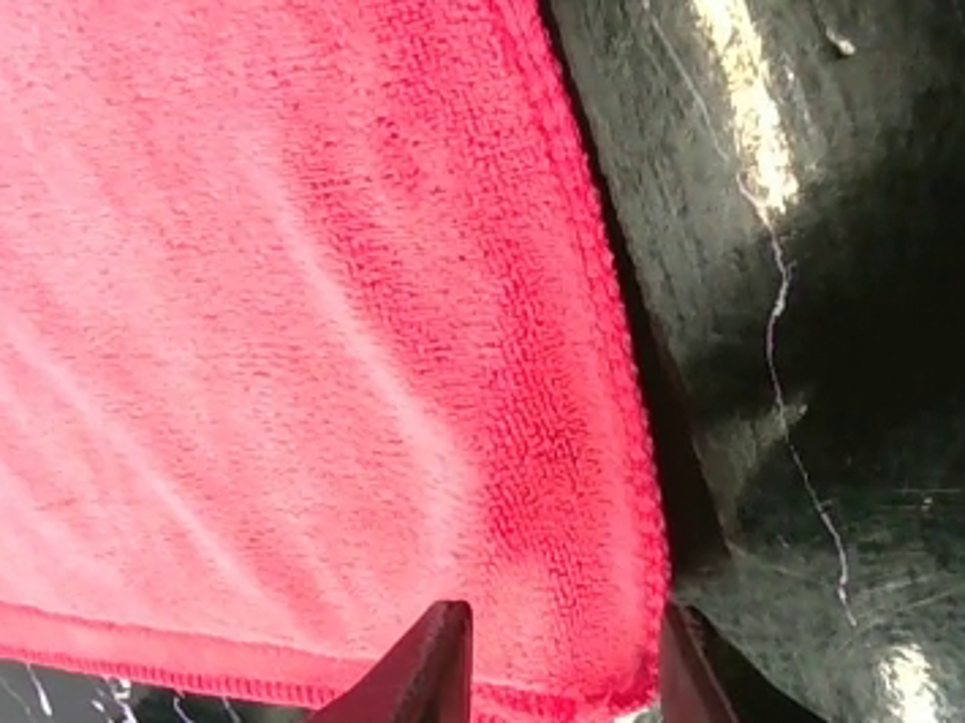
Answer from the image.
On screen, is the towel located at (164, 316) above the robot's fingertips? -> Yes.
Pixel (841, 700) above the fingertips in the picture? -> No.
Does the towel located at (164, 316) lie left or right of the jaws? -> Left.
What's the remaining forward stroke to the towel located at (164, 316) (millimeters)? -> 58mm.
